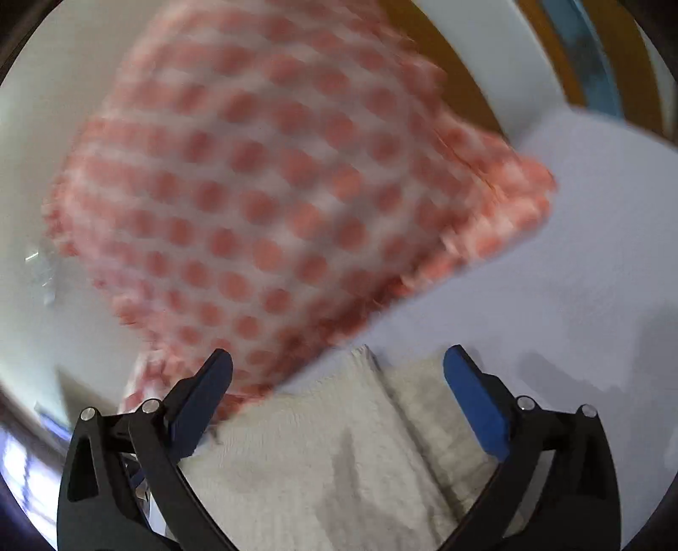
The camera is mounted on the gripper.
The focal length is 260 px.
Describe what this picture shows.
A gripper with two dark fingers is over a beige cloth, with a white and coral polka-dot pillow lying behind it on a pale surface.
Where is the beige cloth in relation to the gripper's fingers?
Between and below them
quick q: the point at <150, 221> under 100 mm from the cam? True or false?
False
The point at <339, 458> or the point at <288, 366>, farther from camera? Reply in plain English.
Between the point at <339, 458> and the point at <288, 366>, the greater distance from the camera belongs to the point at <288, 366>.
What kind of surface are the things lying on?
A pale, bed-like surface
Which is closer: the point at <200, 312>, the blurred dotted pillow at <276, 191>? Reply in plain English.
Between the point at <200, 312> and the blurred dotted pillow at <276, 191>, the one that comes first in depth is the blurred dotted pillow at <276, 191>.
